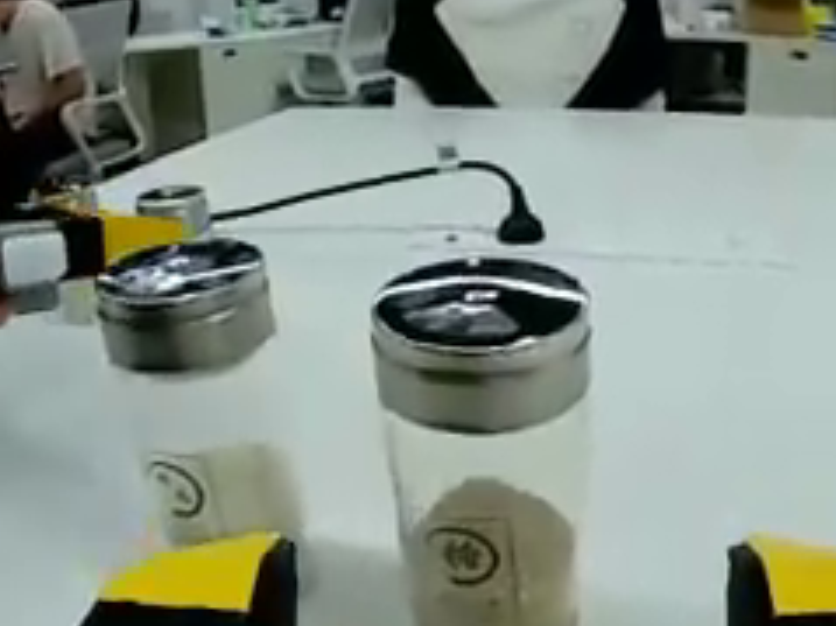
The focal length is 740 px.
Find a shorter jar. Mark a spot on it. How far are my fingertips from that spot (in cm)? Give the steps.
Where the fingertips would meet: at (573, 516), depth ~ 12.8 cm
Shorter jar: at (473, 337), depth ~ 16.1 cm
Ahead = object depth - fingertip depth = 16.1 - 12.8 = 3.3 cm
Right of the fingertips ~ -2.0 cm
Down from the fingertips ~ -2.8 cm
Distance = sqrt(ahead**2 + right**2 + down**2) = sqrt(3.3**2 + (-2.0)**2 + (-2.8)**2) = 4.8 cm
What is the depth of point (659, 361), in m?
0.39
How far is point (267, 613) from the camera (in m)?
0.09
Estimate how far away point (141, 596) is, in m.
0.08
